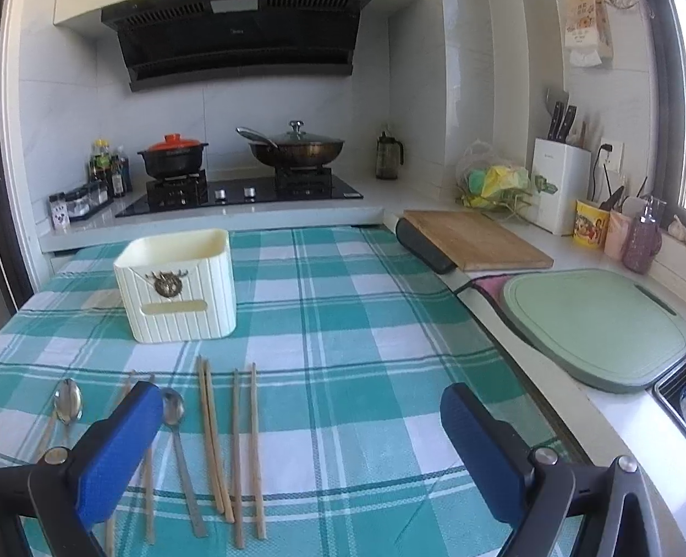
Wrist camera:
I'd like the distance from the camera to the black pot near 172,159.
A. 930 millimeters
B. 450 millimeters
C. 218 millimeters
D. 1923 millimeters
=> A
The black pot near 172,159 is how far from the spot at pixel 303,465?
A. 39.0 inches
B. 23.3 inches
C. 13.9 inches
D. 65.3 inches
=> A
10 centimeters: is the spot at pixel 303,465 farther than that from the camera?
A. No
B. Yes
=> B
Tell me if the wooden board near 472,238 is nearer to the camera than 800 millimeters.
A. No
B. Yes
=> B
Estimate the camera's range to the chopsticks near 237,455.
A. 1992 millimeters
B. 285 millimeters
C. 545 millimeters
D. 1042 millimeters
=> B
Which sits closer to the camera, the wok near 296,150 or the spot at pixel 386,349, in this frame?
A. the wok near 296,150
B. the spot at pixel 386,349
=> B
